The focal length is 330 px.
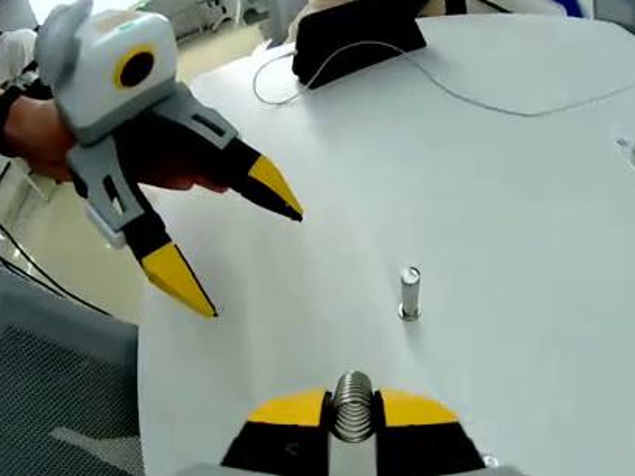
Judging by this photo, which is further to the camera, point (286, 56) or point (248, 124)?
point (286, 56)

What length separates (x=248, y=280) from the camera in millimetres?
279

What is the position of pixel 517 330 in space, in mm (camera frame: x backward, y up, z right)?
(-199, -68, 143)

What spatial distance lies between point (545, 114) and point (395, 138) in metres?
0.20

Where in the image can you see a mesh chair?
(53,429)

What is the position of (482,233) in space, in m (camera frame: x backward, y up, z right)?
(-0.251, 0.004, 0.139)

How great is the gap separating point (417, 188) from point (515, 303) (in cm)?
14.0

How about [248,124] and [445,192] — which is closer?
[445,192]

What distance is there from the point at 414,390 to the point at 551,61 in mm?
556

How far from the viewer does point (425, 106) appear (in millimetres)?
367

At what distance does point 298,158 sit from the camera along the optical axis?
0.36m

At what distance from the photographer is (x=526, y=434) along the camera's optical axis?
0.512 feet

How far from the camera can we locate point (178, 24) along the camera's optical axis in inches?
126.14

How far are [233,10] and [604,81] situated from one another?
4.01m

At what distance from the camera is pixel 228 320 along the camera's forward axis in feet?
0.86

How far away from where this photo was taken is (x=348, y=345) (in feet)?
0.74

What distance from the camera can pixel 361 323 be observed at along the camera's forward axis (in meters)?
0.23

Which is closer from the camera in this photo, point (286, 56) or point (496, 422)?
point (496, 422)
